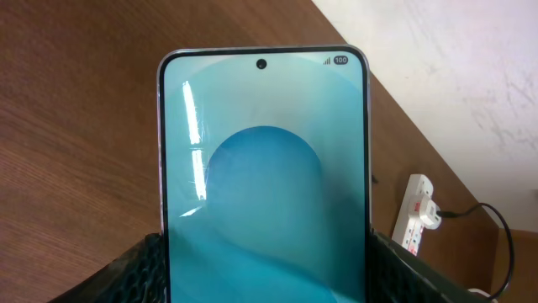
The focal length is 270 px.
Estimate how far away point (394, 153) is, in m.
0.556
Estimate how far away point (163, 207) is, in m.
0.093
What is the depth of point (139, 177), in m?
0.299
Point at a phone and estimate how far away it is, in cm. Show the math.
Location: (264, 108)
Endpoints: (161, 177), (370, 173)
Apparent size = sqrt((370 - 161)^2 + (177 - 173)^2) = 209 px
Physical size: about 7.0 cm
Depth = focal length * physical size / apparent size = 270 * 7.0 / 209 = 9.0 cm
